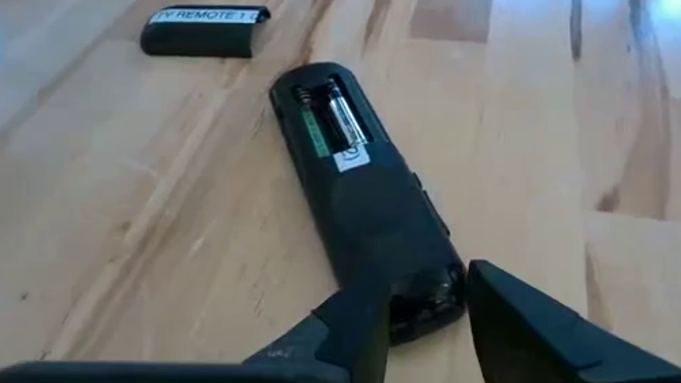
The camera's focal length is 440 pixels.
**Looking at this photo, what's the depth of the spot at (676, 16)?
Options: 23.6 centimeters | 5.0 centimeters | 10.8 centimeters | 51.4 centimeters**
23.6 centimeters

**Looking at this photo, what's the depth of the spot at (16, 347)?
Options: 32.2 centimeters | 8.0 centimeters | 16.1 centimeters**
16.1 centimeters

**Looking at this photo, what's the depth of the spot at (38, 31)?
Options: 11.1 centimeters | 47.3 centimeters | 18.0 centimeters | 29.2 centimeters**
29.2 centimeters

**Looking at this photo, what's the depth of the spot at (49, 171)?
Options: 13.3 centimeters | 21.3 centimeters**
21.3 centimeters

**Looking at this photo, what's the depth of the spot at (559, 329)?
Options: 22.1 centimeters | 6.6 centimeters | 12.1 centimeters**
6.6 centimeters

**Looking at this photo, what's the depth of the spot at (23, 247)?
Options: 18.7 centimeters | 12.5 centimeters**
18.7 centimeters

